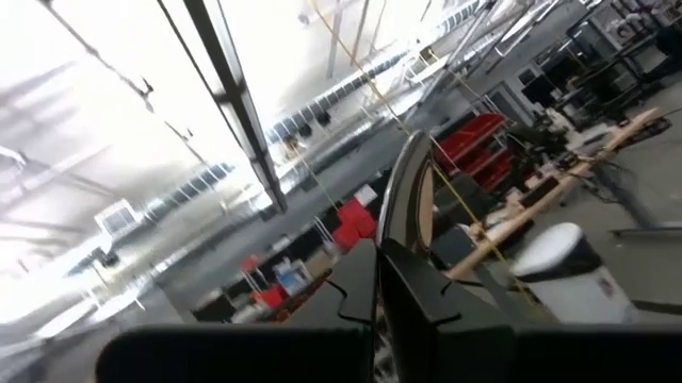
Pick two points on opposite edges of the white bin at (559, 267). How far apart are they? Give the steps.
Actual size ≈ 36.1 cm
Edge pixels: (546, 306), (604, 266)
Size in pixels = sqrt((604 - 546)^2 + (306 - 266)^2) = 70 px
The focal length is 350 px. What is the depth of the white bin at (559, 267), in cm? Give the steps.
Distance = focal length * actual size / size in pixels = 350 * 36.1 / 70 = 180.5 cm
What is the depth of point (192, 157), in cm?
380.0
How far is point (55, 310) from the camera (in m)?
3.795
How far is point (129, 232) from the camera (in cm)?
349.5
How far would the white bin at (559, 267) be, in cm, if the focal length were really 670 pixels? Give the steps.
Distance = focal length * actual size / size in pixels = 670 * 36.1 / 70 = 345.5 cm
